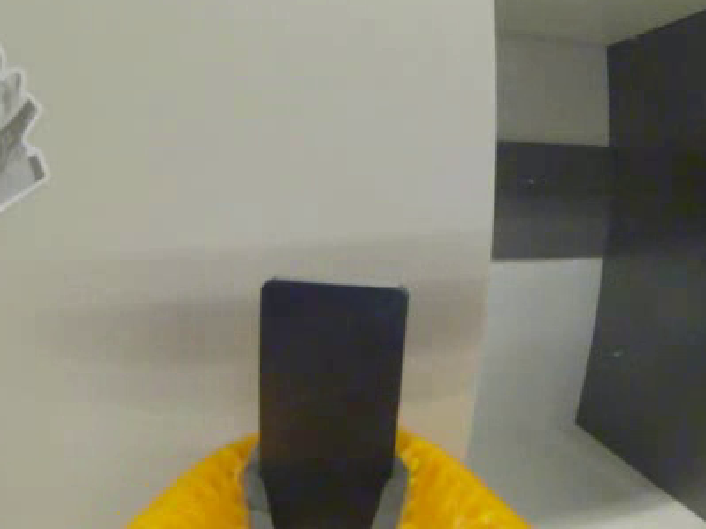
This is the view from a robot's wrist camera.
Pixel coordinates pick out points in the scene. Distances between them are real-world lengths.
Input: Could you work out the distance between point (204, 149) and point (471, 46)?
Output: 4 inches.
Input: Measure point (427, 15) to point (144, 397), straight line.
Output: 7 inches.
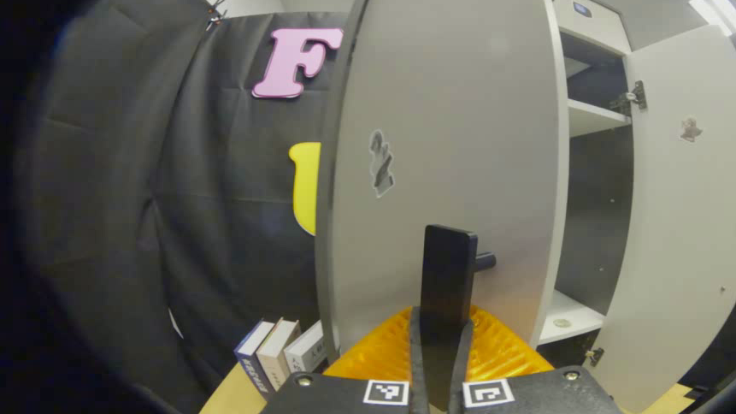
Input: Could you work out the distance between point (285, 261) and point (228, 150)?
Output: 12 inches.
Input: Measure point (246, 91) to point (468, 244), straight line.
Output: 25 inches.
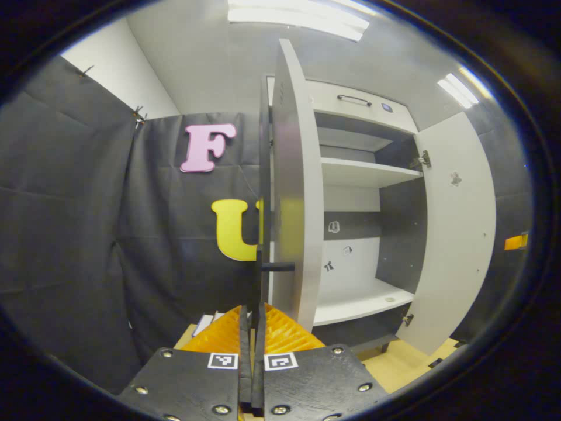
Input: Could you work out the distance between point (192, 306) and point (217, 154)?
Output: 25 inches.
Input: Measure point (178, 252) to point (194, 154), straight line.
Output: 16 inches.
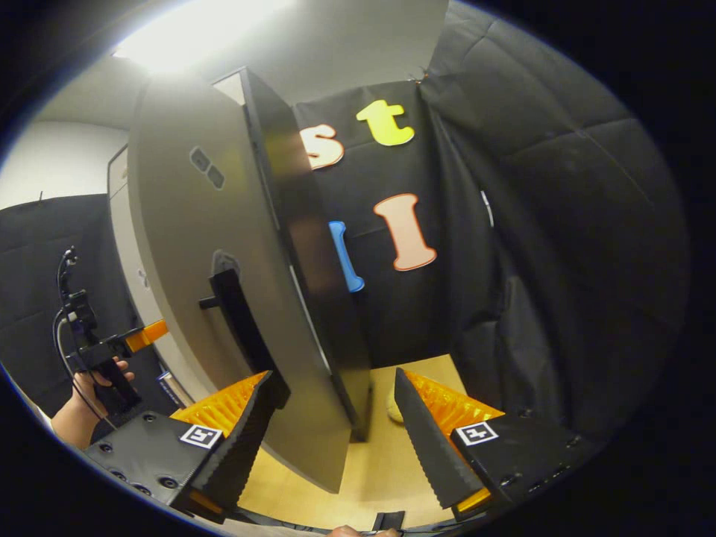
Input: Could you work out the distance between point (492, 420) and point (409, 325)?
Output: 35 inches.
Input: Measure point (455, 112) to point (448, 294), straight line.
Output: 31 inches.
